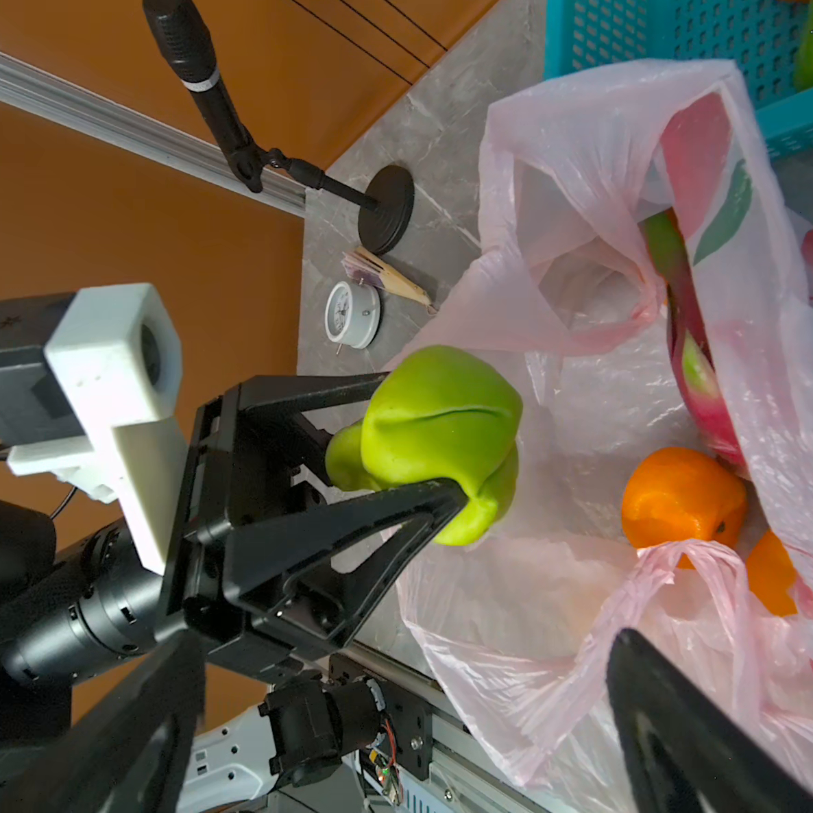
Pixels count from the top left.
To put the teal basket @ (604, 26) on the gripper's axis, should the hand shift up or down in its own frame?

up

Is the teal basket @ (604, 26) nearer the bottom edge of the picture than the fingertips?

no

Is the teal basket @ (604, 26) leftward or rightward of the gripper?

right

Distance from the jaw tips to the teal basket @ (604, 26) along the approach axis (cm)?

36.7

